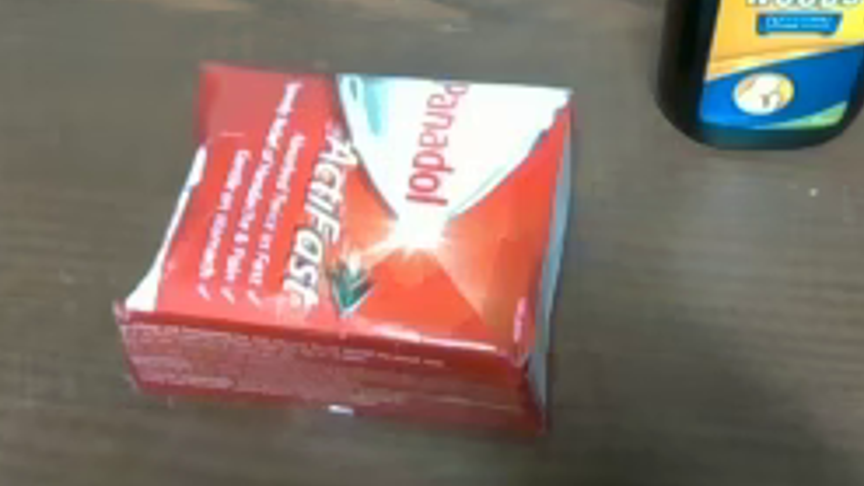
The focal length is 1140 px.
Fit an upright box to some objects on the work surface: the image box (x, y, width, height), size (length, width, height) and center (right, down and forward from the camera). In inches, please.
1. red medicine box: [119, 63, 451, 371], [3.2, 2.6, 1.4], [-0.5, 0.1, 9.7] in

